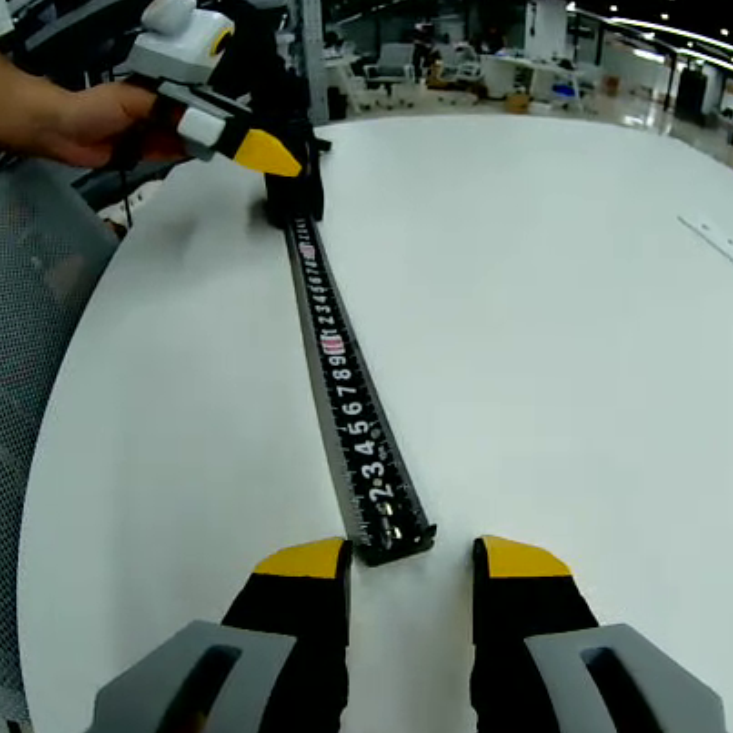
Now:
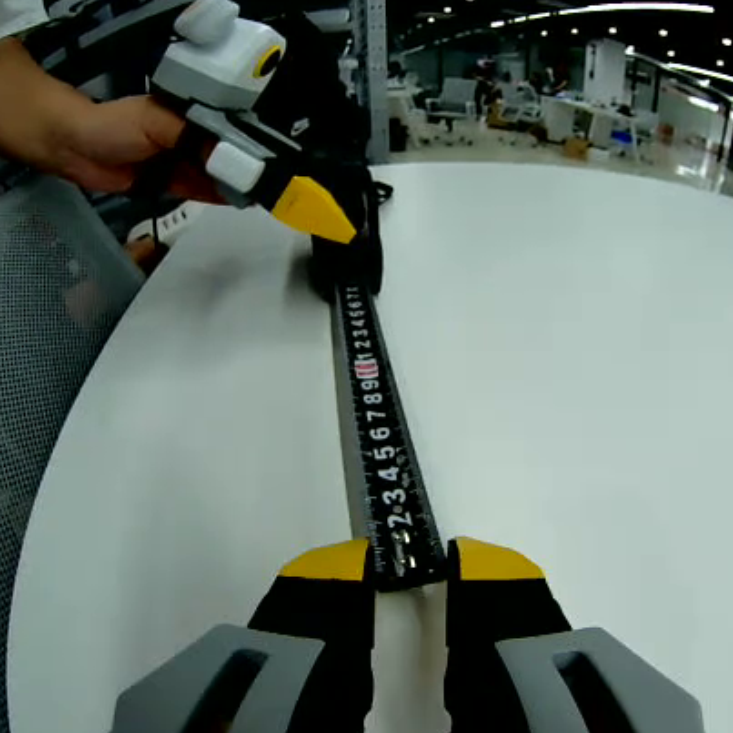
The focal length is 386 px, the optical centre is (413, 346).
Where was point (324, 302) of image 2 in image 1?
[281, 235]
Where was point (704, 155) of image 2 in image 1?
[650, 105]
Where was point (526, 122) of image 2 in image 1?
[466, 81]
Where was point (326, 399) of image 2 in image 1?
[288, 294]
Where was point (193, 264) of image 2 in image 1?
[164, 218]
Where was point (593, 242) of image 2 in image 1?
[511, 171]
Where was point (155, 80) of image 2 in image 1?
[127, 67]
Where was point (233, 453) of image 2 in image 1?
[217, 341]
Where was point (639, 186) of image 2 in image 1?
[563, 127]
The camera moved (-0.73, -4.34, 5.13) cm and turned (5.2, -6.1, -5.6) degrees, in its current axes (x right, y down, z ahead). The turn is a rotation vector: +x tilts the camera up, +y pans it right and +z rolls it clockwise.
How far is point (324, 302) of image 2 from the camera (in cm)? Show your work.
Match in image 1: (281, 235)
Lens distortion: too large to triangulate
Depth by eye ≈ 25.3 cm
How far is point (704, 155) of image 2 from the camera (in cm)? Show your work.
Match in image 1: (650, 105)
Lens distortion: too large to triangulate
Depth by eye ≈ 370.0 cm
